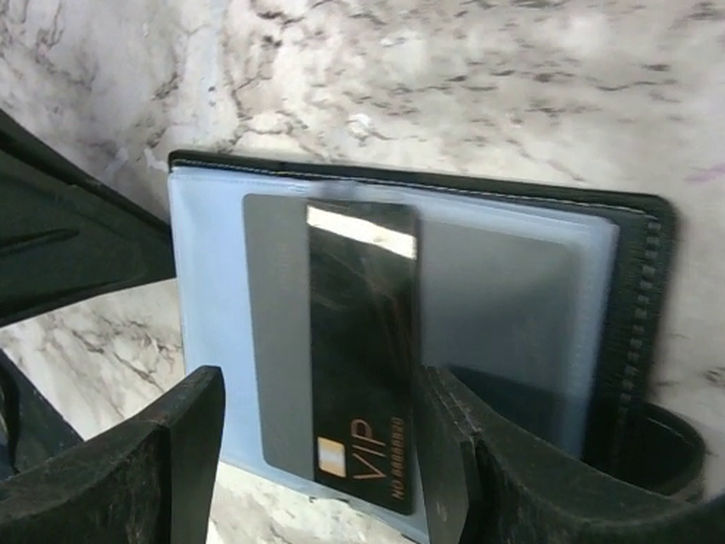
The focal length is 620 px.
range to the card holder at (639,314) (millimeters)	120
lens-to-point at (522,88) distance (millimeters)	130
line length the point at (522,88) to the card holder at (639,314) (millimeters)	51
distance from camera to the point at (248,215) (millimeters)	176
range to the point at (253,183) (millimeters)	174
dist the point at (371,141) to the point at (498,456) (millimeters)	94
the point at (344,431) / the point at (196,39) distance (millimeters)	128
